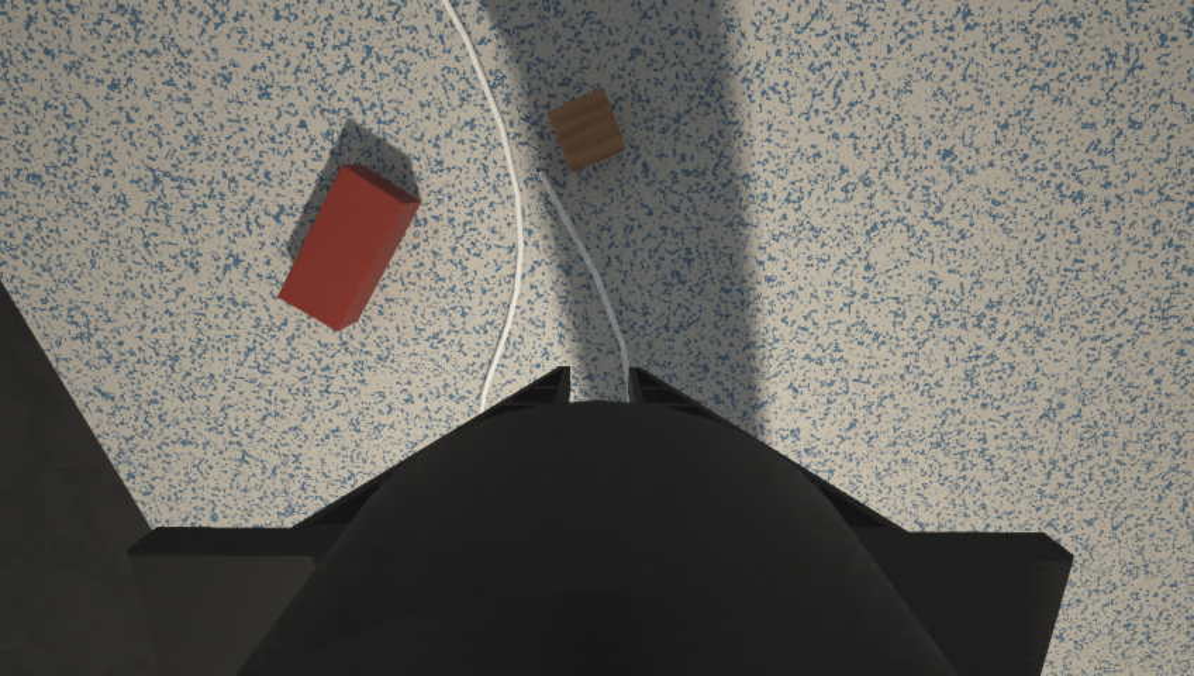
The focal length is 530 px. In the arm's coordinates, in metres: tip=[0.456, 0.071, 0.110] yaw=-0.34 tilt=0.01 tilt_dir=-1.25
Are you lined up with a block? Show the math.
Block: at (587, 130)
Going straight down, the gripper lands at: (598, 306)
Offset right in the picture ≈ -0.004 m
Offset up in the picture ≈ 0.081 m
Picture right, in the arm's axes = (cos(yaw), sin(yaw)) = (cos(-0.34), sin(-0.34)) = (0.943, -0.333)
Picture up, in the arm's axes = (-sin(yaw), cos(yaw)) = (0.333, 0.943)
Move = offset right × picture right + offset up × picture up = -0.004 × (0.943, -0.333) + 0.081 × (0.333, 0.943) = (0.023, 0.078) m
Target = tip + move = (0.456, 0.071) + (0.023, 0.078) = (0.479, 0.149) m
Distance to move = √(0.023² + 0.078²) = 0.081 m
Lined up (within 0.02 m)? 0.081 ≥ 0.02, so no
